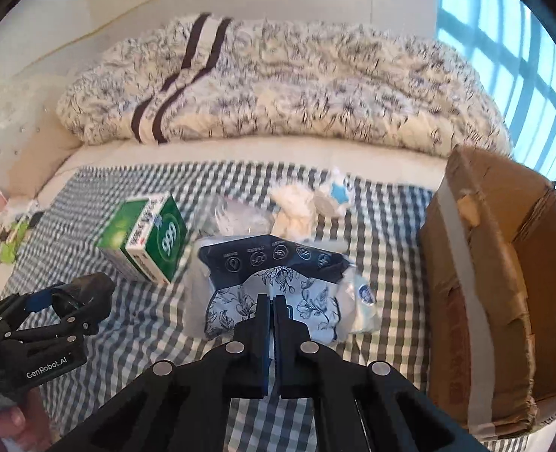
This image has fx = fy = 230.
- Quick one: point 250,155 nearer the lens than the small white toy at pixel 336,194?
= no
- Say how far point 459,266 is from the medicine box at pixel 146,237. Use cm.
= 30.9
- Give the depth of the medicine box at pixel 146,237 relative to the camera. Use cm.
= 21.9
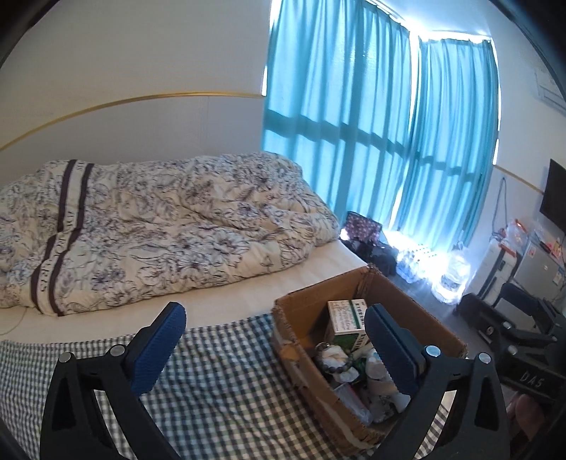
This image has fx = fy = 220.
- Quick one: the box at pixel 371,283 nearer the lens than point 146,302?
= yes
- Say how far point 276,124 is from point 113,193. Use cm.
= 104.7
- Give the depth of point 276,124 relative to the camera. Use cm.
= 126.3
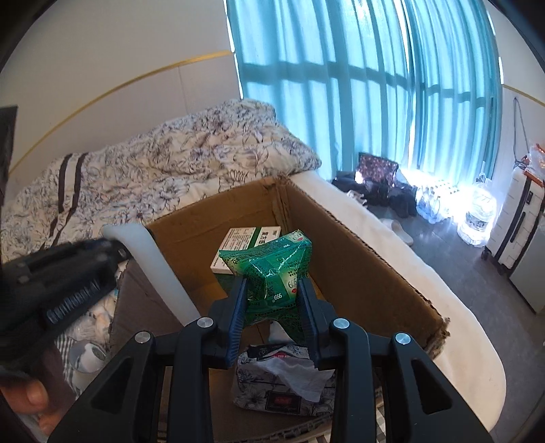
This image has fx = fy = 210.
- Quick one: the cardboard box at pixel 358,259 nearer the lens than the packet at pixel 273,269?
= no
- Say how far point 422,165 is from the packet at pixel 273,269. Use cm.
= 226.2
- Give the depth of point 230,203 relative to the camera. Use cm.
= 28.5
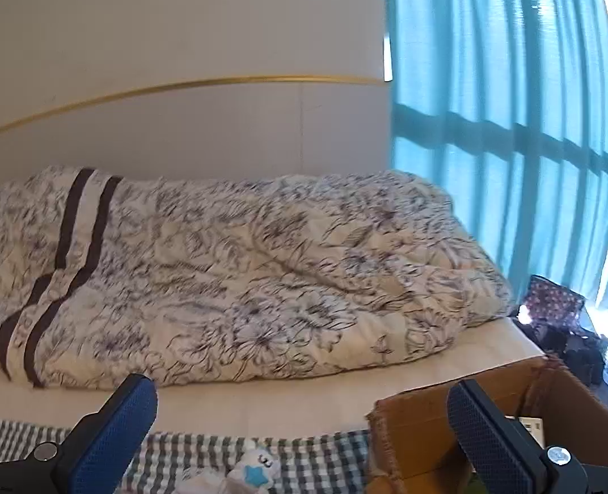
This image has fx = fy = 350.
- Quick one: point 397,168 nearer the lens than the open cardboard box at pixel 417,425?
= no
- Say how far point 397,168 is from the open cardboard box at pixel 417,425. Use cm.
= 121.9
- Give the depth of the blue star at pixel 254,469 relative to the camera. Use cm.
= 32.5
